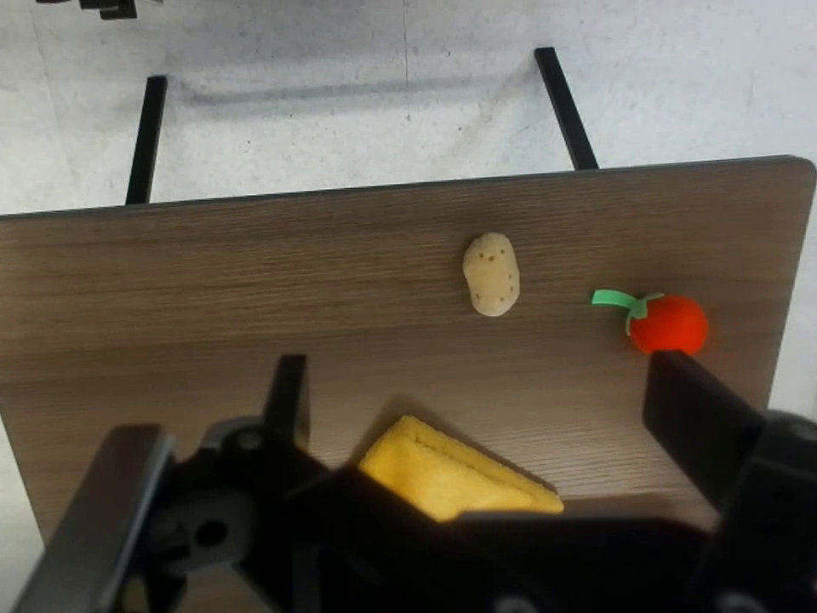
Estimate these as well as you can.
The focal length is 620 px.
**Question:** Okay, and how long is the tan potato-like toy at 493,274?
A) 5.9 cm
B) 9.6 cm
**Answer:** A

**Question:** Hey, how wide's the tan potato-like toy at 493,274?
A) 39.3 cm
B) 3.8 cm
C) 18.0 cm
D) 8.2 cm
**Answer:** B

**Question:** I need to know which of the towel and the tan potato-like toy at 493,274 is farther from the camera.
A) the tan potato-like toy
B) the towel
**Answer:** B

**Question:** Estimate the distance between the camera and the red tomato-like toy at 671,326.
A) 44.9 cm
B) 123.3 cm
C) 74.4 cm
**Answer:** A

